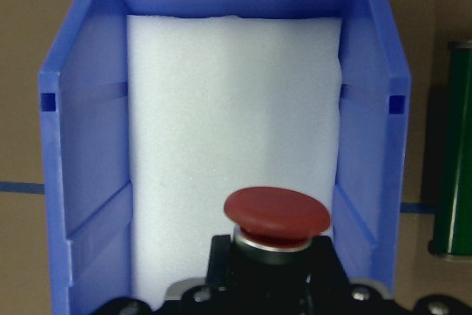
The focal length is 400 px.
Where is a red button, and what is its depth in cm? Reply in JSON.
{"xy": [279, 216], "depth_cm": 14.7}
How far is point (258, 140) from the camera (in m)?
0.31
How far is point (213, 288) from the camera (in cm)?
11.6
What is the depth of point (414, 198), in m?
0.36
